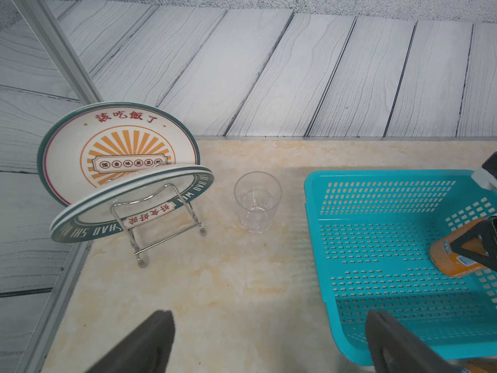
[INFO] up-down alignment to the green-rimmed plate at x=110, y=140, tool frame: 2.3 centimetres up
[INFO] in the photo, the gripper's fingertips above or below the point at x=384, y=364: above
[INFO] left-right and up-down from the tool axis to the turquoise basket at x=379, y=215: 24.1 centimetres right, 14.0 centimetres down
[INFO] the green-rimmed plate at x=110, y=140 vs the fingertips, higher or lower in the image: higher
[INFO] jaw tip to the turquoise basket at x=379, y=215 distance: 41.4 centimetres
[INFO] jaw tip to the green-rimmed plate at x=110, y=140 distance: 30.5 centimetres
